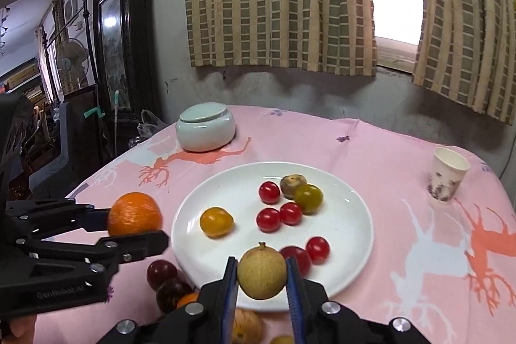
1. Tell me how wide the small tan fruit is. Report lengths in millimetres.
24 millimetres
